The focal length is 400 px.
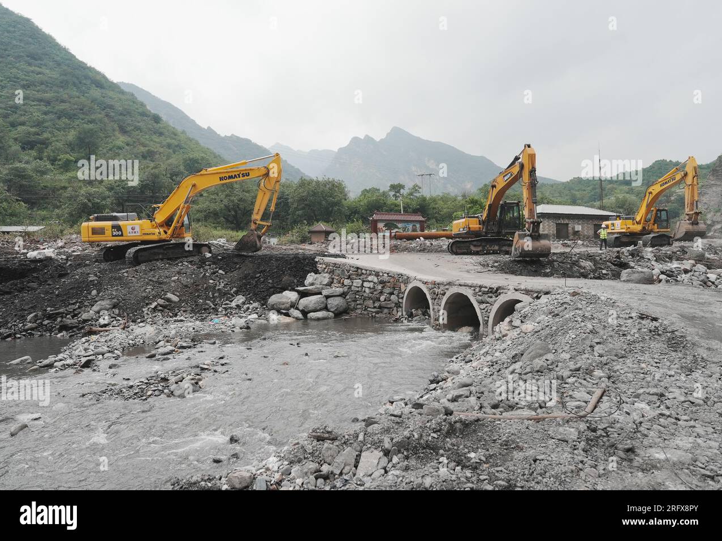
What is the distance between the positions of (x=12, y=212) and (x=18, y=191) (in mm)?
9354

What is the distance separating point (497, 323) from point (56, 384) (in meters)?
9.32

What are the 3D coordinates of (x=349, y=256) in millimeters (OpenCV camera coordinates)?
(-575, -731, 20310)

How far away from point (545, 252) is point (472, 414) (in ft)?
35.2

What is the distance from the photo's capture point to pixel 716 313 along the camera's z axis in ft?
22.5

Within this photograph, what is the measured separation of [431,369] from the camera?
809cm

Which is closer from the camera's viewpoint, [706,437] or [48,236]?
[706,437]

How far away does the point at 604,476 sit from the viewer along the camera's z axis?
317 centimetres

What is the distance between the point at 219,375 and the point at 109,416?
6.88 feet

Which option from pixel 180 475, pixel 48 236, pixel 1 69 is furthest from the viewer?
pixel 1 69

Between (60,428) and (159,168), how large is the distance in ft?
145

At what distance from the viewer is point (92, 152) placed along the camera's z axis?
52.2 m

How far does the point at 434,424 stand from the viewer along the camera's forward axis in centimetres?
413

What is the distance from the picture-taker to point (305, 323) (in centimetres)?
1338

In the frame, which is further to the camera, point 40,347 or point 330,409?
point 40,347

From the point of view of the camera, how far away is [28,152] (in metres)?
46.9

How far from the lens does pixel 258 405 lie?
251 inches

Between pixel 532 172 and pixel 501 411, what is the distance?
1150cm

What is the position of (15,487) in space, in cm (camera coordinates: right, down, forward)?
(-376, 237, 433)

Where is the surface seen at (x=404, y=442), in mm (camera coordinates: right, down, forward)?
(427, 1687, 3918)

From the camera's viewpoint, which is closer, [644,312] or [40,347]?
[644,312]

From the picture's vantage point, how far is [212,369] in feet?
26.6

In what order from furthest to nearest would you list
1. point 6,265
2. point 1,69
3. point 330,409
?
point 1,69 → point 6,265 → point 330,409
